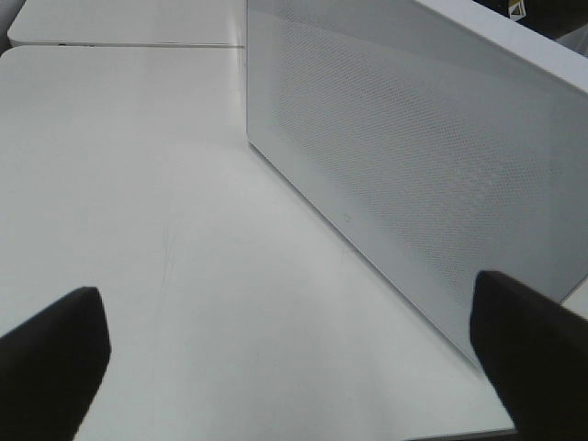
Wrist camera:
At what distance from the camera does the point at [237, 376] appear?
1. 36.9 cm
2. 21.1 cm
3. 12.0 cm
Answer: 1
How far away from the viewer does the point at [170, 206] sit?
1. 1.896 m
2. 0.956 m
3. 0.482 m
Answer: 3
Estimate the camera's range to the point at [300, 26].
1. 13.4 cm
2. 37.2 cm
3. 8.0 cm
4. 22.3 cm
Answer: 2
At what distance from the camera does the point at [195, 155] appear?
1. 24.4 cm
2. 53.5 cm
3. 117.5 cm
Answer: 2
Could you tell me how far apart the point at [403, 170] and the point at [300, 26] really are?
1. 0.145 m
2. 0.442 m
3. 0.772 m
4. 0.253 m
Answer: 1
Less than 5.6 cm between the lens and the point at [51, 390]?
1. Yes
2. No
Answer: 2
